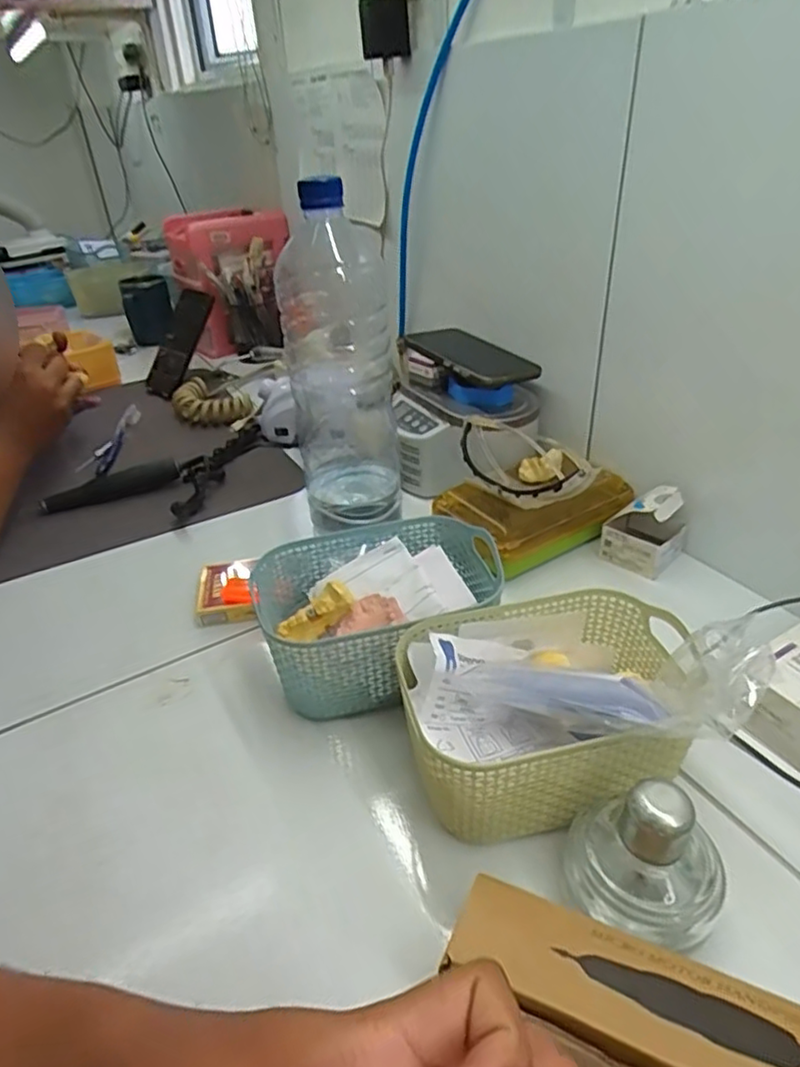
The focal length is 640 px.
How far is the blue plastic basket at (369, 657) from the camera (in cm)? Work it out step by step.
Opposite edges: (264, 639), (504, 578)
Actual span ≈ 18.5 cm
Apparent span = √((504 − 264)² + (639 − 578)²) = 248 px
Distance = focal length × actual span / apparent span = 640 × 18.5 / 248 = 47.7 cm
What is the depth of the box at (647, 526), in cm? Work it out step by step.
Opposite edges: (654, 487), (654, 579)
Actual span ≈ 8.2 cm
Apparent span = 579 − 487 = 92 px
Distance = focal length × actual span / apparent span = 640 × 8.2 / 92 = 57.0 cm
